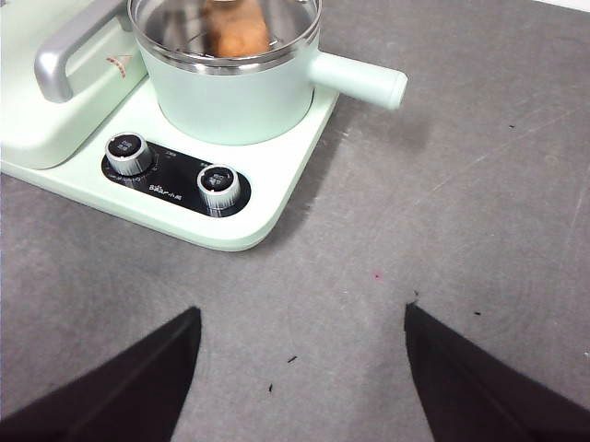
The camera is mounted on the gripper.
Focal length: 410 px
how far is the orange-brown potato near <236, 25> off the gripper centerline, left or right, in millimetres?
I'd say 55mm left.
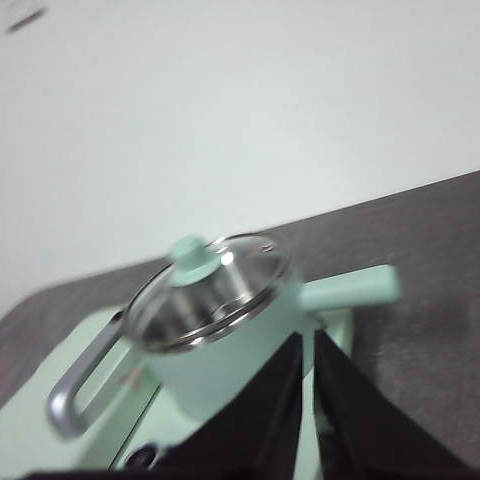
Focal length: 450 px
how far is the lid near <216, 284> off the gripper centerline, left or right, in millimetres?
I'd say 84mm left.
